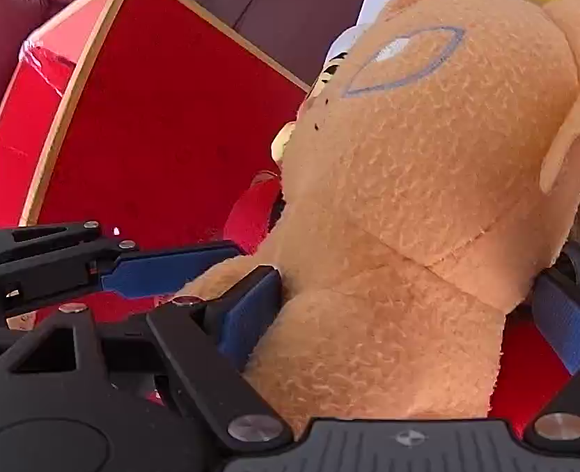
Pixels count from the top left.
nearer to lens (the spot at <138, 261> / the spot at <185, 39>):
the spot at <138, 261>
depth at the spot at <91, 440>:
59 mm
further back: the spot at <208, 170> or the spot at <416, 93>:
the spot at <208, 170>
